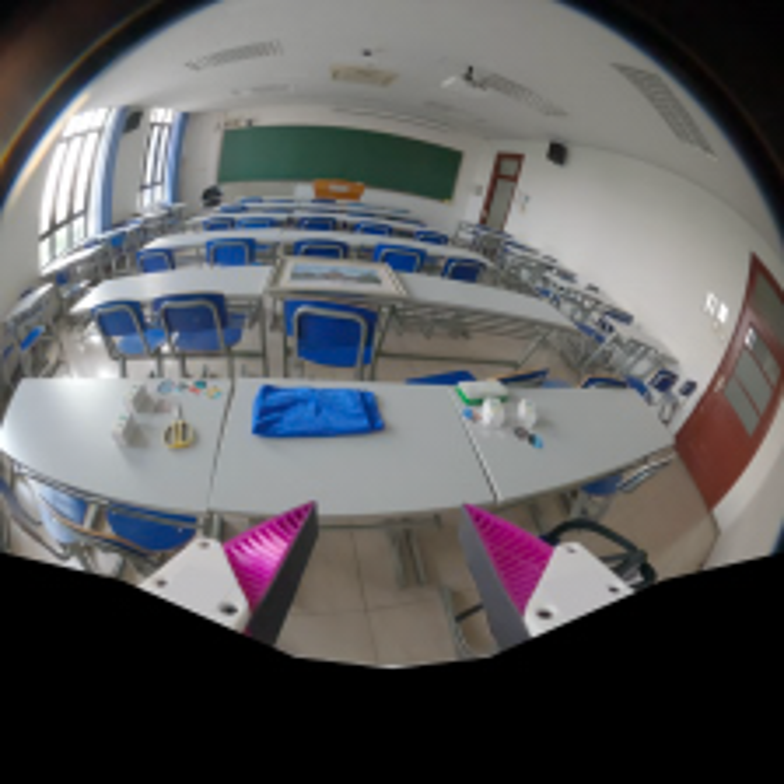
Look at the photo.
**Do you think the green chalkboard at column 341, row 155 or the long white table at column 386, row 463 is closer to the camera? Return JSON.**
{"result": "long white table"}

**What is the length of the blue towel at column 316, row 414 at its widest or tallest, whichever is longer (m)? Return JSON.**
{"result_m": 0.305}

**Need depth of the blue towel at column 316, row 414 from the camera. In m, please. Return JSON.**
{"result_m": 0.700}

